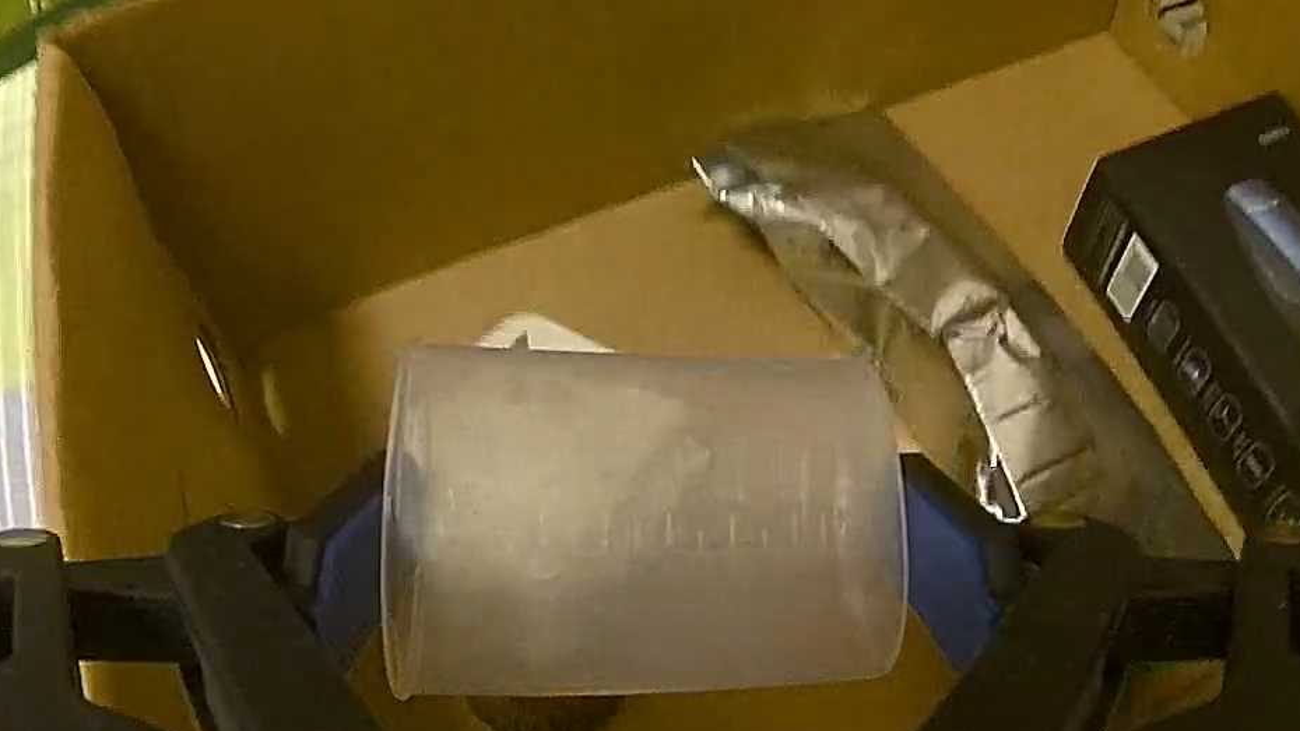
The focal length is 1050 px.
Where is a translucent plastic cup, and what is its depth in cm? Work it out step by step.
Location: (586, 517)
Opposite edges: (383, 520), (902, 526)
Size in pixels = sqrt((902 - 383)**2 + (526 - 520)**2) = 519 px
True size ~ 6.7 cm
Depth = focal length * true size / size in pixels = 1050 * 6.7 / 519 = 13.6 cm
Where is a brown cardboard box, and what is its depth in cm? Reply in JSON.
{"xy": [431, 120], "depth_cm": 26.4}
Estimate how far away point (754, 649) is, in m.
0.125
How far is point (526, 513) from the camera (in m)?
0.126
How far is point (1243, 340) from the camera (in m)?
0.235
